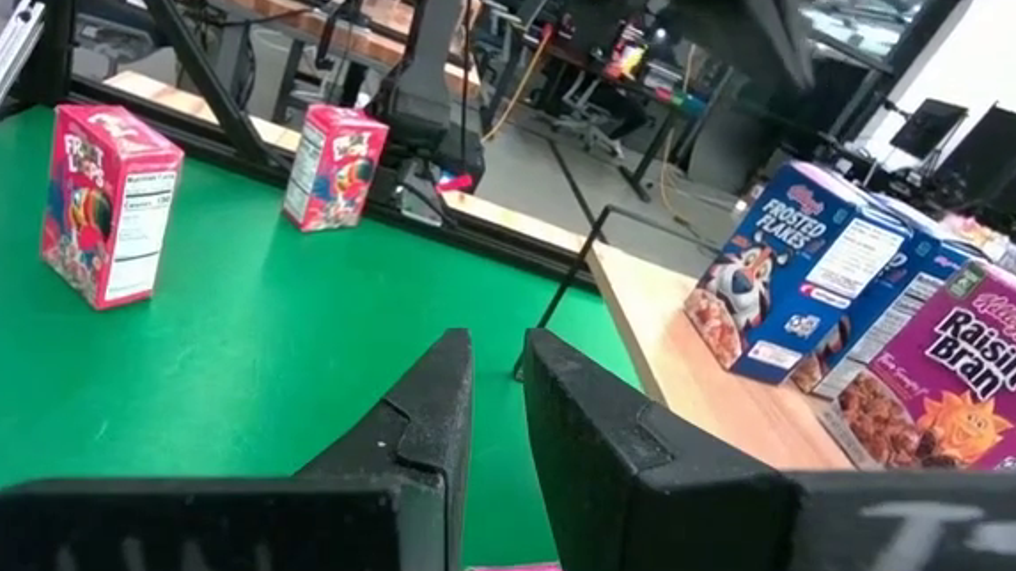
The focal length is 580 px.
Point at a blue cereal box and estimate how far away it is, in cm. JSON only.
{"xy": [814, 243], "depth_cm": 32.4}
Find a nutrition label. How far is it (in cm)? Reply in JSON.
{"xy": [148, 192], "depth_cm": 37.5}
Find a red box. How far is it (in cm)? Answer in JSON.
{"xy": [116, 164], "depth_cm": 35.3}
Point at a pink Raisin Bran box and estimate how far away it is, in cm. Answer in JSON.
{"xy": [928, 412], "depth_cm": 29.3}
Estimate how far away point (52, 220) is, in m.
0.400
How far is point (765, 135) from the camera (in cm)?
450.4
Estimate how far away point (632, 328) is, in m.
0.359
